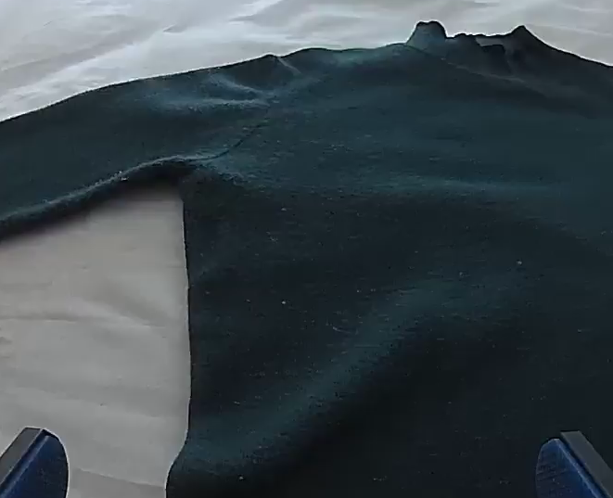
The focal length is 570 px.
Prompt: Check whether the distance from the camera to the spot at pixel (x=43, y=197) is below 0.7 meters.
Response: yes

Prompt: How far back from the lens is the spot at pixel (x=49, y=382)? Answer in a sentence.
Response: The distance from the camera to the spot at pixel (x=49, y=382) is 0.235 meters.

Prompt: What's the z-distance of the spot at pixel (x=137, y=127) from the camera? Answer in a sentence.
Response: Relative to the camera, the spot at pixel (x=137, y=127) sits at a depth of 0.372 meters.

